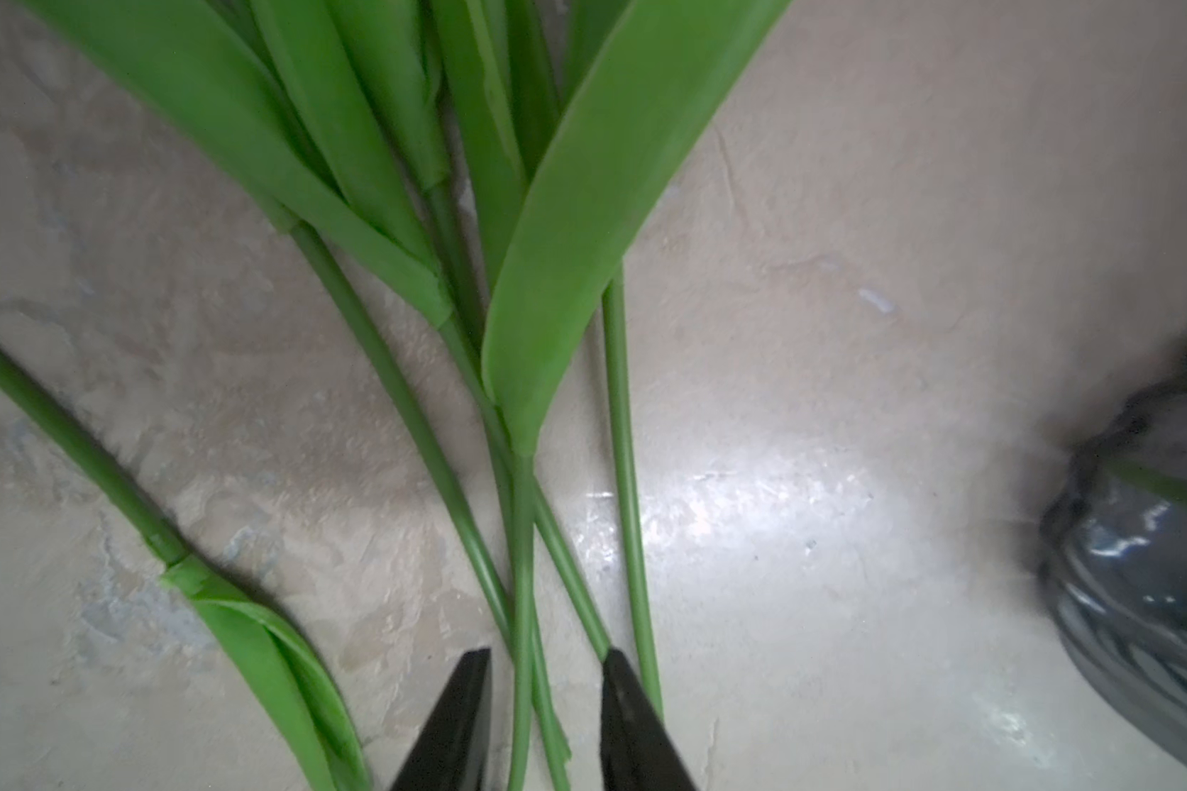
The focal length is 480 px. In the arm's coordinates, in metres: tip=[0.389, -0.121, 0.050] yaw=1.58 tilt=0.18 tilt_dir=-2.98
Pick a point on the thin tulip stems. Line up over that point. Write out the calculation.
Thin tulip stems: at (521, 555)
Going straight down, the gripper lands at: (541, 576)
Gap right in the image ≈ -0.005 m
Gap up in the image ≈ 0.007 m
Image right, in the arm's axes = (cos(yaw), sin(yaw)) = (cos(1.58), sin(1.58)) = (-0.009, 1.000)
Image up, in the arm's axes = (-sin(yaw), cos(yaw)) = (-1.000, -0.009)
Move = gap right × image right + gap up × image up = -0.005 × (-0.009, 1.000) + 0.007 × (-1.000, -0.009) = (-0.007, -0.005) m
Target = tip + move = (0.389, -0.121) + (-0.007, -0.005) = (0.382, -0.126) m
Distance to move = √((-0.007)² + (-0.005)²) = 0.009 m
Lined up before the move (within 0.02 m)? 0.009 < 0.02, so yes
